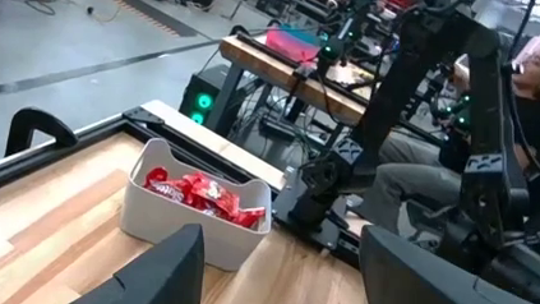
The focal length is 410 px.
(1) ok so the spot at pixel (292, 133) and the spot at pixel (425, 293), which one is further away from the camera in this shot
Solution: The spot at pixel (292, 133).
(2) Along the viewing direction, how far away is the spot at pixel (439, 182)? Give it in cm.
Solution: 185 cm.
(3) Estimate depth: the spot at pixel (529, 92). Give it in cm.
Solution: 169 cm.
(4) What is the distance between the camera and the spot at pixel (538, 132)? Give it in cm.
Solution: 171 cm.
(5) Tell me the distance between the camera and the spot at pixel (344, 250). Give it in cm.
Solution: 70 cm.
